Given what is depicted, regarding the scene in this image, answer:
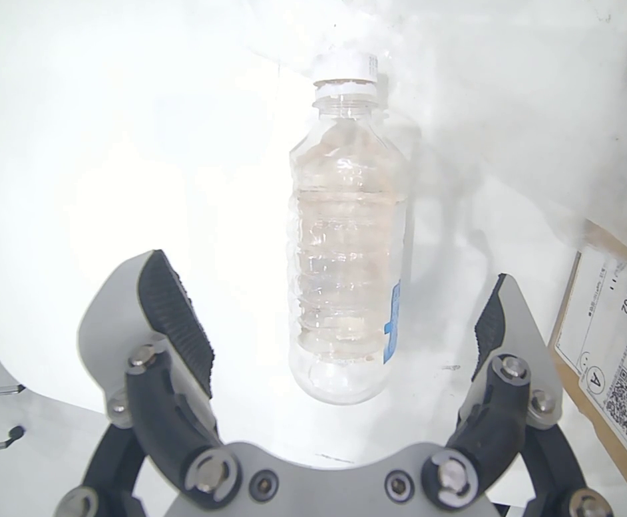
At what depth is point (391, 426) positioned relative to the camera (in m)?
0.261

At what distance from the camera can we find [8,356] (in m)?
0.326

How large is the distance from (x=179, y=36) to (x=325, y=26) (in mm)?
85

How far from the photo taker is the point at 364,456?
0.277 meters

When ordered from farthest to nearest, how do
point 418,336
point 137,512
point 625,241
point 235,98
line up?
point 418,336 → point 235,98 → point 625,241 → point 137,512

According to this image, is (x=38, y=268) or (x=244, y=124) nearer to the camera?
(x=244, y=124)

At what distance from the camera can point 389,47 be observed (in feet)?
0.543

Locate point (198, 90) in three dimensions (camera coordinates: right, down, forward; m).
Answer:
(-0.070, -0.101, 0.194)

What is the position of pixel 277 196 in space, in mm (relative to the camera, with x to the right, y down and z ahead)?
(-23, -40, 209)

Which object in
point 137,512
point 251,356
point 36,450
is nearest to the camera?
point 137,512

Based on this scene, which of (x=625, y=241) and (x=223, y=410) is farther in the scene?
(x=223, y=410)

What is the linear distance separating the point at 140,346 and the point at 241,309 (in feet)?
0.528

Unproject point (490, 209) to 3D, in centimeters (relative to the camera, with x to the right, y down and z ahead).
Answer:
(10.7, -3.0, 18.4)

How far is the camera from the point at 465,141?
0.174m

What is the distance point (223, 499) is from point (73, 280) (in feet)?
0.932

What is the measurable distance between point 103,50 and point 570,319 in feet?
1.097

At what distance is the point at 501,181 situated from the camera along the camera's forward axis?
0.582ft

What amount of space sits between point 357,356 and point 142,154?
0.190 m

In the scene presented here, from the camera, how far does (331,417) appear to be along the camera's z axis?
0.270m

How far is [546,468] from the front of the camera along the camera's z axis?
2.72 inches

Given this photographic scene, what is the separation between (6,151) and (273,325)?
237mm

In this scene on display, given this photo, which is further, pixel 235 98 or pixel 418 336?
pixel 418 336

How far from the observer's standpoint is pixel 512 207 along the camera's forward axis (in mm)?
181
